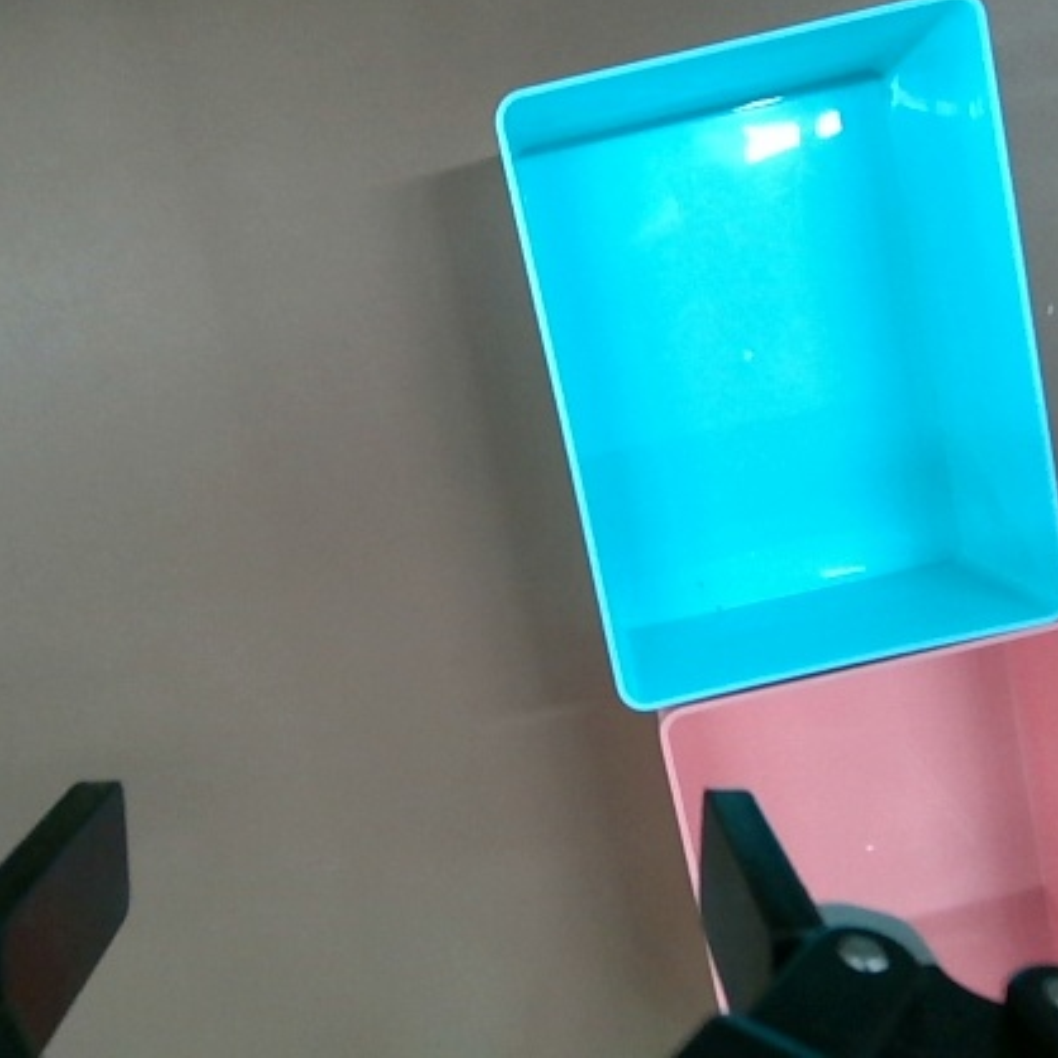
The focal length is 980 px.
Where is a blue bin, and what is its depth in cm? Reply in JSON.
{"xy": [770, 234], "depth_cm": 57.9}
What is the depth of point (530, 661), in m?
0.613
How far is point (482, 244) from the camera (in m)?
0.583
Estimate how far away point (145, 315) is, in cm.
58.9
